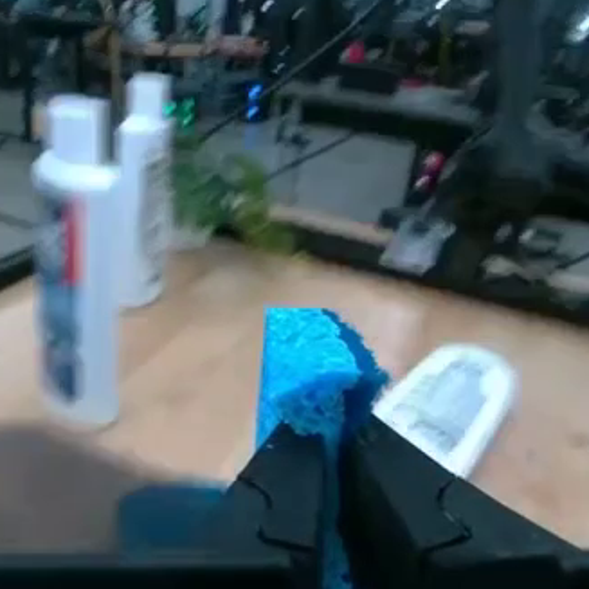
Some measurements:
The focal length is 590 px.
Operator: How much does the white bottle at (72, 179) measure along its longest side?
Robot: 7.2 inches
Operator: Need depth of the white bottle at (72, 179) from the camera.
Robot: 11.3 inches
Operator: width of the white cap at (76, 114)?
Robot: 1.1 inches
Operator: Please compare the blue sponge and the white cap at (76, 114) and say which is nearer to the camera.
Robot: the blue sponge
